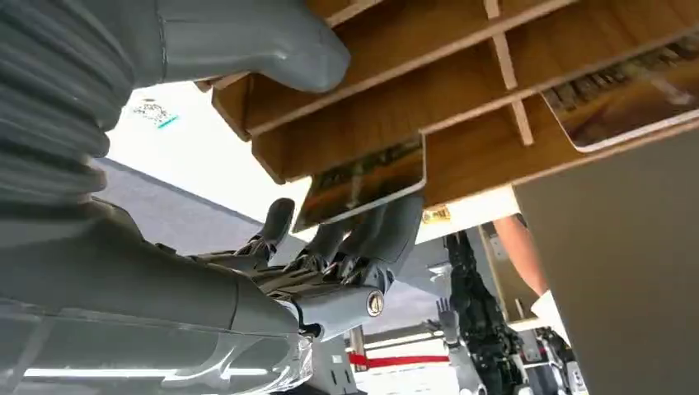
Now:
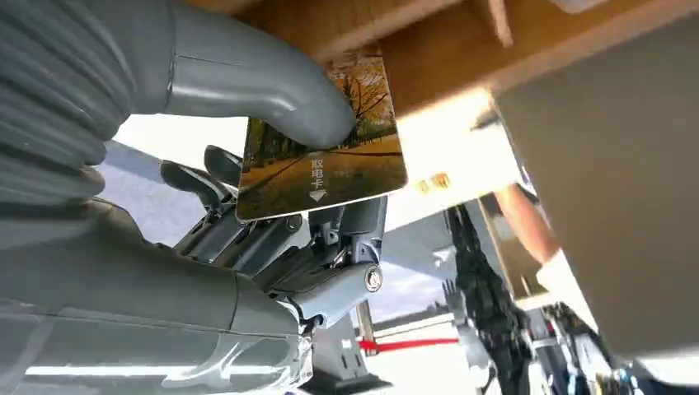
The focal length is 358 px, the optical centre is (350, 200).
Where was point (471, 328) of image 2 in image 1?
[463, 348]
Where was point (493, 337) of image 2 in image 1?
[484, 358]
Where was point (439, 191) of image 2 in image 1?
[440, 222]
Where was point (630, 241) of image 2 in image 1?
[626, 309]
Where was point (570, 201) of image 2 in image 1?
[568, 259]
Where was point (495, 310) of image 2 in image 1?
[488, 331]
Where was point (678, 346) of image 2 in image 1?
out of view
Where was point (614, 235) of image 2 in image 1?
[610, 301]
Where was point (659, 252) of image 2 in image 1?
[654, 324]
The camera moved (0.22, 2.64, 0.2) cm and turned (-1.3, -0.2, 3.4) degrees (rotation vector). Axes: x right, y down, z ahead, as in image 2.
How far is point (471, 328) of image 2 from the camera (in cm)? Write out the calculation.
Same point in image 1: (463, 348)
Lens distortion: small
Corrected for the turn = (463, 348) rotated by (1.3, 0.2, -3.4) degrees = (472, 332)
Parallax in y = 332 - 328 = 4 px, too small to triangulate
Depth by eye ≈ 176.2 cm
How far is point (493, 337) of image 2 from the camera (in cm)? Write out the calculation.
Same point in image 1: (484, 358)
Lens distortion: small
Corrected for the turn = (484, 358) rotated by (1.3, 0.2, -3.4) degrees = (493, 340)
Parallax in y = 340 - 337 = 3 px, too small to triangulate
Depth by eye ≈ 179.1 cm
